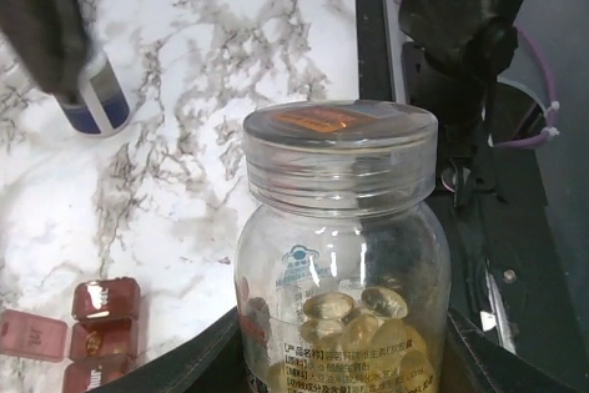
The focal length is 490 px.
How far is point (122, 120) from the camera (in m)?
0.430
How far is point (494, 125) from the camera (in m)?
0.476
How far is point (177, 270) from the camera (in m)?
0.367
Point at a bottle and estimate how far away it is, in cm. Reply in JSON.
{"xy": [342, 256], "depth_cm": 9.4}
